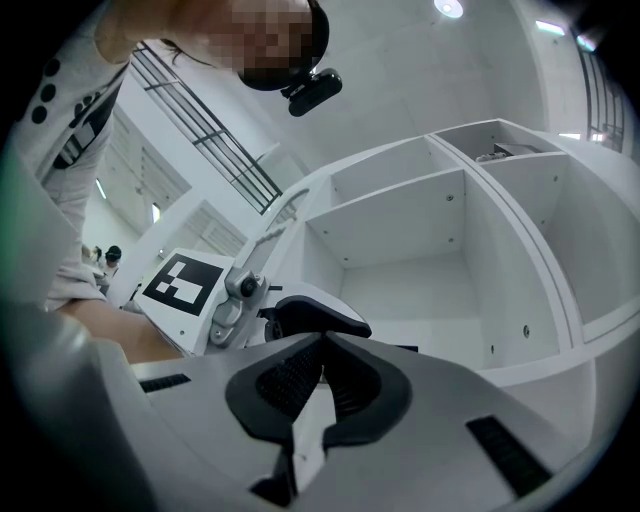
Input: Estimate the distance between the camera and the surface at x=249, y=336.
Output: 120 mm
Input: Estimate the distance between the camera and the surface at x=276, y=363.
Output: 61 mm
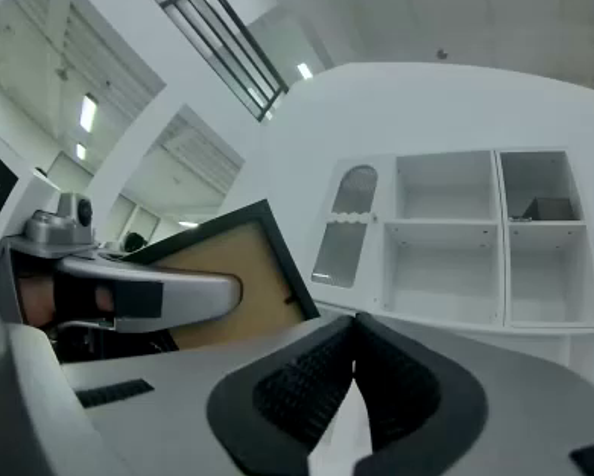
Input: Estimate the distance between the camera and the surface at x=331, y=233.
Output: 945 mm
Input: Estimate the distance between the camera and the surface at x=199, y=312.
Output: 133 mm
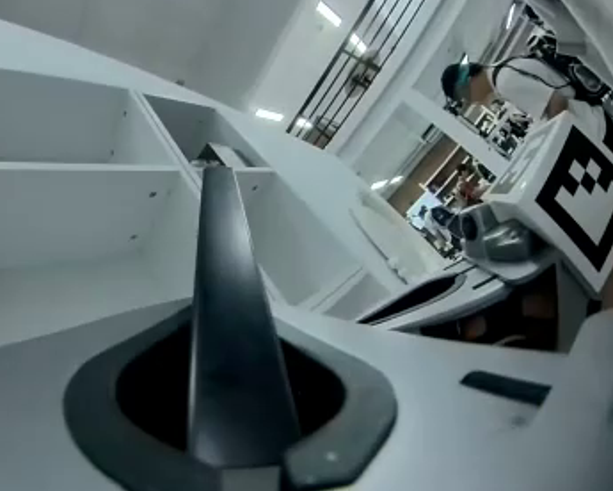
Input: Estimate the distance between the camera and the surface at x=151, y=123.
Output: 443 mm
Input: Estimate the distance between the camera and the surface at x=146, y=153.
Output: 459 mm
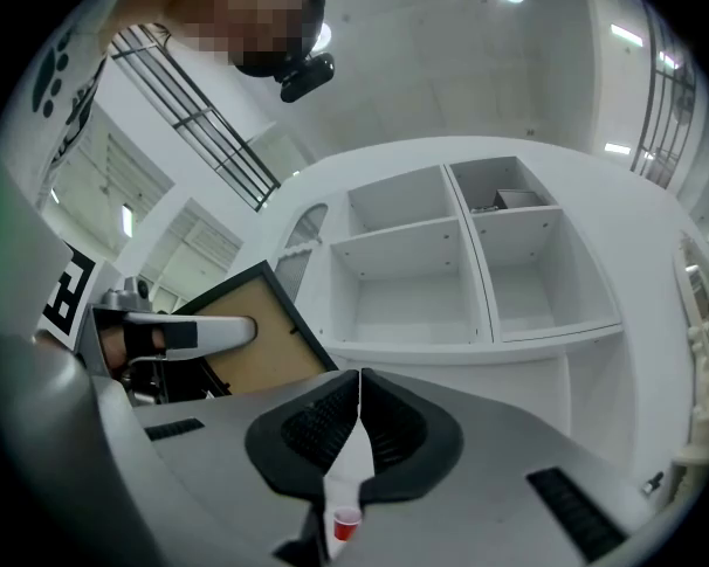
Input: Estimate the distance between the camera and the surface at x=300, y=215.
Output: 816 mm
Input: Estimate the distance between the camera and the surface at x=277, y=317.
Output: 159 mm
